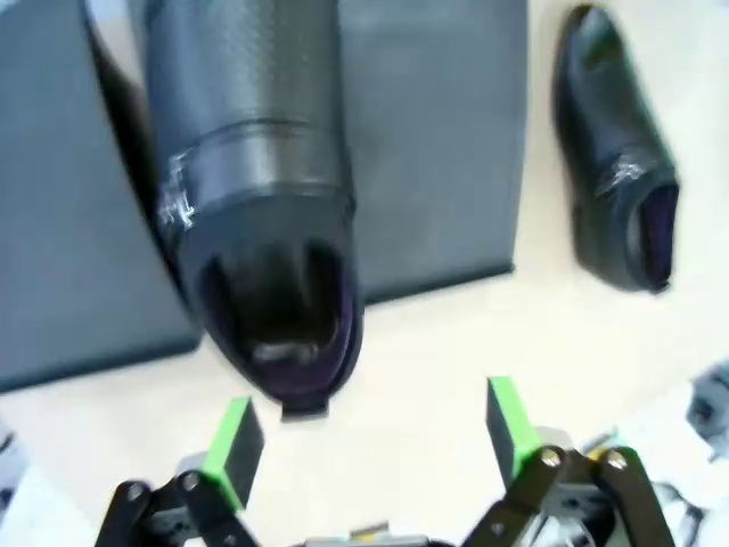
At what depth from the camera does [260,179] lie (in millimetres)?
131

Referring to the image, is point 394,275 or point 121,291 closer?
point 121,291

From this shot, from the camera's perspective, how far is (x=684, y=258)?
429mm

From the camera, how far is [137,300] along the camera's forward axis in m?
0.233

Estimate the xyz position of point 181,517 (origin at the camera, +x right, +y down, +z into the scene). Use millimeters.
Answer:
(-51, 64, 91)

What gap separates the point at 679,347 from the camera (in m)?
0.491

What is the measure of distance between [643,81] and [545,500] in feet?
1.436

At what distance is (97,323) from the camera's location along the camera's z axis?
23.3 cm

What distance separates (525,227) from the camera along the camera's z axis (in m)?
0.359

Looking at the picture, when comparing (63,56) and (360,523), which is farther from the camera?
(360,523)

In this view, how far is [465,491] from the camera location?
478mm

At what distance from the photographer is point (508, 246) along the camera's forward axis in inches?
11.25

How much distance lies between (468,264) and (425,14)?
168mm

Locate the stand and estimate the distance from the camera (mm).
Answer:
[427, 131], 223 mm

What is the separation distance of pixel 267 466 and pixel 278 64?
0.381 m

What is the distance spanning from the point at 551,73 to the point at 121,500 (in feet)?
1.313

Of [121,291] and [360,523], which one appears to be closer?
[121,291]

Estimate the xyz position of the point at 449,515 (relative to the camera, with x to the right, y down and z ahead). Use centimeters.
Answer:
(10.7, 31.9, 49.4)
